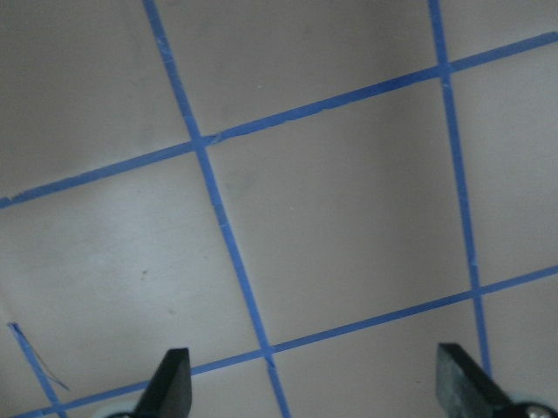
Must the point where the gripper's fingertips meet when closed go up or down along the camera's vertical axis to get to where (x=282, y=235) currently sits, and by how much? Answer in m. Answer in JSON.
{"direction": "up", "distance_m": 0.030}

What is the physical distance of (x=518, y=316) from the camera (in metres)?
0.457

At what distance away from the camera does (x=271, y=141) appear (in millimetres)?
388

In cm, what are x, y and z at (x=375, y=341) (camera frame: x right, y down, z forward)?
(10.6, 15.0, 45.7)

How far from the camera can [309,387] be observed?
470 mm

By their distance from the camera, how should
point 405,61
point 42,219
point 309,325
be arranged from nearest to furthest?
point 405,61
point 42,219
point 309,325

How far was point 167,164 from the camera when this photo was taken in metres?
0.390

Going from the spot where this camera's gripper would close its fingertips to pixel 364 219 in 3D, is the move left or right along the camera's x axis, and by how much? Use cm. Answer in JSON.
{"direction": "right", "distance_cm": 7.4}

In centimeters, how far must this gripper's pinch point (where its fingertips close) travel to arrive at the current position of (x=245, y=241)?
26.1

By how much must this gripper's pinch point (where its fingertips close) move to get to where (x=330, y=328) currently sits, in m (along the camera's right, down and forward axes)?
(0.044, 0.075, 0.289)

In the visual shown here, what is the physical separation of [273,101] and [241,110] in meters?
0.031

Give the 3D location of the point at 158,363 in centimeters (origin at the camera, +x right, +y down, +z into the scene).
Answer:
(-13.6, 17.2, 45.1)

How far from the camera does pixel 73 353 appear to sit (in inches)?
17.42

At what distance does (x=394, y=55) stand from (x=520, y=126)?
145mm

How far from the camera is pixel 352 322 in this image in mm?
449

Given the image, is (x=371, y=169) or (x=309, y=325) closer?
(x=371, y=169)

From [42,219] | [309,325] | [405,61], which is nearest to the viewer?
[405,61]

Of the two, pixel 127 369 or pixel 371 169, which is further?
pixel 127 369

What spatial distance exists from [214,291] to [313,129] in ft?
0.646

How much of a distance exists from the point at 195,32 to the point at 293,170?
5.99 inches

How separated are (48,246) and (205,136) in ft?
0.642

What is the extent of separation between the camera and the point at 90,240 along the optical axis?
40.7 cm

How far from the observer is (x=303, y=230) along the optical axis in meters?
0.415

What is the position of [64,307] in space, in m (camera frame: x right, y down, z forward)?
(-0.228, 0.104, 0.427)

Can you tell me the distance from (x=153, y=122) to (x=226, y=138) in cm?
6.8

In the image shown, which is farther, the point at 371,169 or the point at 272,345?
the point at 272,345

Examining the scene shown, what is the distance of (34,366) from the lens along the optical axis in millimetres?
444
